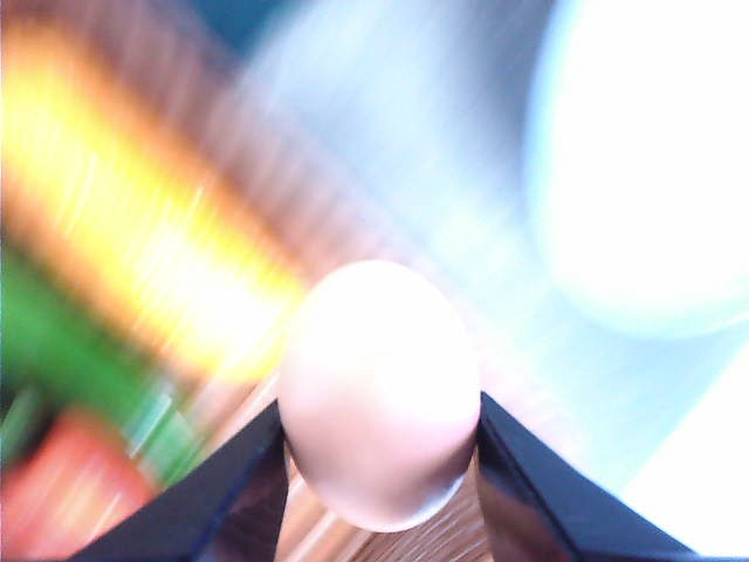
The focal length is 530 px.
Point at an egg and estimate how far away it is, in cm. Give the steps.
Position in the image: (382, 391)
Edges: (345, 520), (414, 273)
Size in the image = sqrt((414 - 345)^2 + (520 - 273)^2) = 256 px
True size ≈ 5.0 cm
Depth = focal length * true size / size in the image = 530 * 5.0 / 256 = 10.4 cm
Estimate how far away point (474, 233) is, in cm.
27.0
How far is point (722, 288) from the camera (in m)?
0.30
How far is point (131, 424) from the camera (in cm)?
21.7
